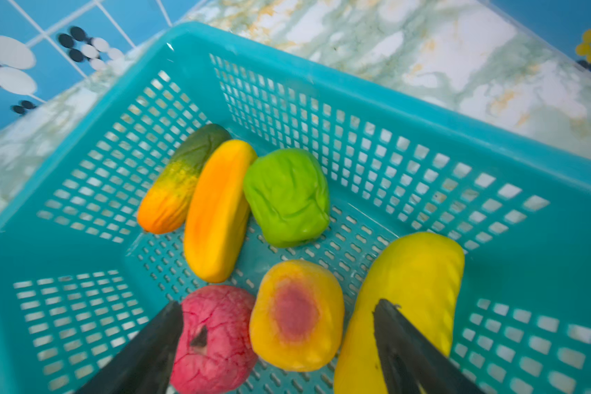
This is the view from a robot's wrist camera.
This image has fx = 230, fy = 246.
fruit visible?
yes
